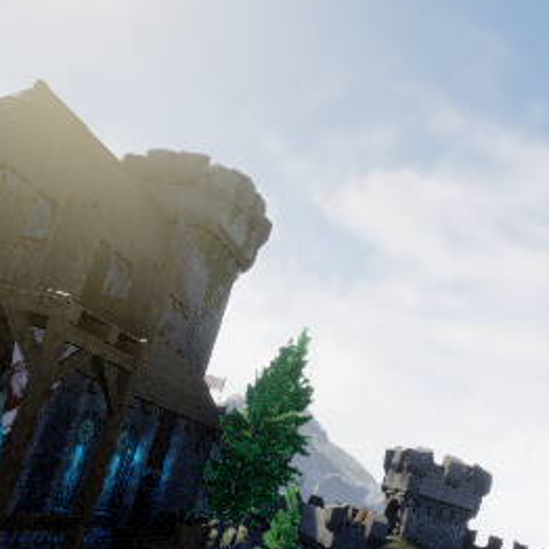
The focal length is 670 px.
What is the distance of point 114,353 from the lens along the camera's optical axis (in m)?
14.5

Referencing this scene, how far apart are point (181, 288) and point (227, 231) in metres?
4.80

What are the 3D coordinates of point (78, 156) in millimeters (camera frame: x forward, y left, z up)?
(30596, 8751, 5055)

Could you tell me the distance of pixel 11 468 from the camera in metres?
11.9

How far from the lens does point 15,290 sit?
43.6 feet

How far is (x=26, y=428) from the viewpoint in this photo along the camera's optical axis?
39.8 feet

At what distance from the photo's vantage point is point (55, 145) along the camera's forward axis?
28.4 meters

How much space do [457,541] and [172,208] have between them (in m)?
33.0

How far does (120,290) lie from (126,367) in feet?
57.2

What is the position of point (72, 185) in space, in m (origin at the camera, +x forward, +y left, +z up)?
(28.58, 8.49, 3.55)

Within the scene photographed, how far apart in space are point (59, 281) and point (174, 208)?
26722mm

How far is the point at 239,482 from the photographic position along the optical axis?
3407 cm

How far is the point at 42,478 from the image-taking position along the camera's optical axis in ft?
77.7

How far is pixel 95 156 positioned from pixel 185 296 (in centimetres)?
921

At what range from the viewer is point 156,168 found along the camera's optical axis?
40383mm

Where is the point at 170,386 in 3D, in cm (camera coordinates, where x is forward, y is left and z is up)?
(3214, 511, -558)

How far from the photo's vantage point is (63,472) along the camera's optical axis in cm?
2493
